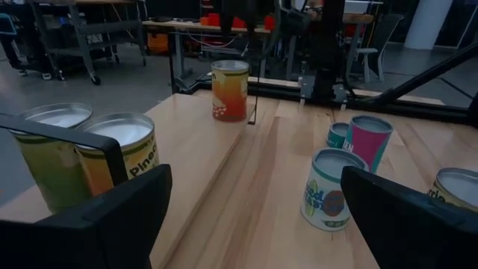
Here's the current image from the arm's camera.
Distance of the green can near <50, 155> from the gripper fingertips? 209 millimetres
